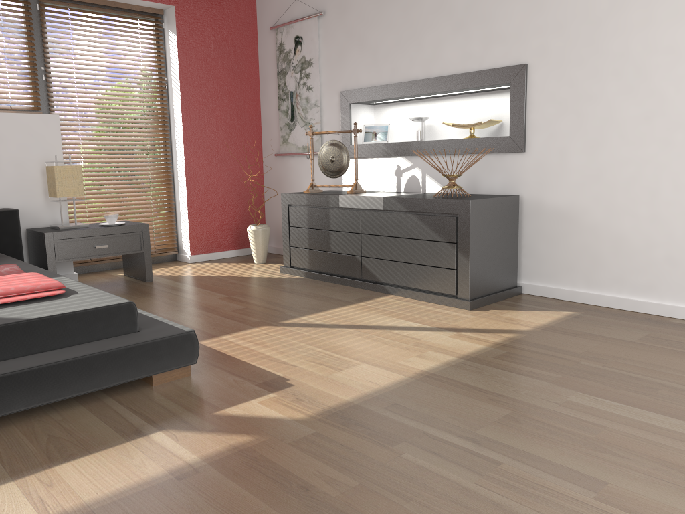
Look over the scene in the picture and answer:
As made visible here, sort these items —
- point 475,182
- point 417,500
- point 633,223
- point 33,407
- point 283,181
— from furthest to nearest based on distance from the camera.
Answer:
point 283,181, point 475,182, point 633,223, point 33,407, point 417,500

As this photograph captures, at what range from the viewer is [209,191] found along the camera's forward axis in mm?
5170

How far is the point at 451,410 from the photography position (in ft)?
6.47

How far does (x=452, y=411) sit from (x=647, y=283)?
175 cm

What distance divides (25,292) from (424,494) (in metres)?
1.76

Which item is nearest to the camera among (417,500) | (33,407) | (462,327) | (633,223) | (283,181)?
(417,500)

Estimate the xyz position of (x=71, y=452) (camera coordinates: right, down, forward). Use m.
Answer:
(-0.79, 0.57, 1.74)

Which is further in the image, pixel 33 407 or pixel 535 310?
pixel 535 310

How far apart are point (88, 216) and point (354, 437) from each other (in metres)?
3.61

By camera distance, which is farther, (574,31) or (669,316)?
(574,31)

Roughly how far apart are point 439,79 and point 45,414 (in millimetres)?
3046

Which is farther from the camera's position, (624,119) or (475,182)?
(475,182)

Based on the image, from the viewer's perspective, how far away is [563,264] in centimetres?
346

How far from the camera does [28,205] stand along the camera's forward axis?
4.11 metres

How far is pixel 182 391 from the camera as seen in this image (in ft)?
7.20

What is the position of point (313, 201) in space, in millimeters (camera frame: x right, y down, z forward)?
(-205, -389, 4180)

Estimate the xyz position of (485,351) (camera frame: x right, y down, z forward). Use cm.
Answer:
(62, 41, 258)

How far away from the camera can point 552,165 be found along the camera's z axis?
3.44m

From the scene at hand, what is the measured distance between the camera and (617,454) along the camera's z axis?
1655 mm

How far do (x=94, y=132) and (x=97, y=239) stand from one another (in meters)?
1.09

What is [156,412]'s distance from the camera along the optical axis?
2.01m

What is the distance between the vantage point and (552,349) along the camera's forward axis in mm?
2584

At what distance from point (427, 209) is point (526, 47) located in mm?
1115
